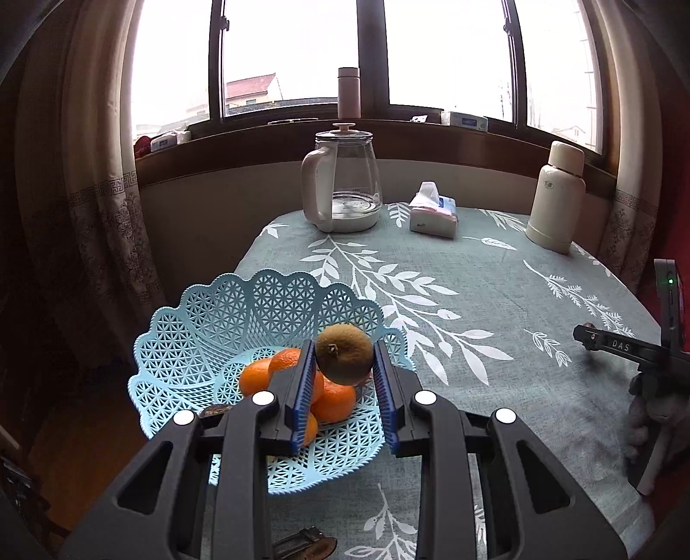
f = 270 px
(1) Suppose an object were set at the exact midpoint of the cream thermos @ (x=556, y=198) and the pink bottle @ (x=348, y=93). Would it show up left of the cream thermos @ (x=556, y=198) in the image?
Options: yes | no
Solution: yes
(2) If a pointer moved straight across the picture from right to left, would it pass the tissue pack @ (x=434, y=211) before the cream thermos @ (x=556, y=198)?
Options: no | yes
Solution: no
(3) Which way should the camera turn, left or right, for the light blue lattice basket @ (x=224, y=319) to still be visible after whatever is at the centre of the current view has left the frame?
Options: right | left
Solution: left
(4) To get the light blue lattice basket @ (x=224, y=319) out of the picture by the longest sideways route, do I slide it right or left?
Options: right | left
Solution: right
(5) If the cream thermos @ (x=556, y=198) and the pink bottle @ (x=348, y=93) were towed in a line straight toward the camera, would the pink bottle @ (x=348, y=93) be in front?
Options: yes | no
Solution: no
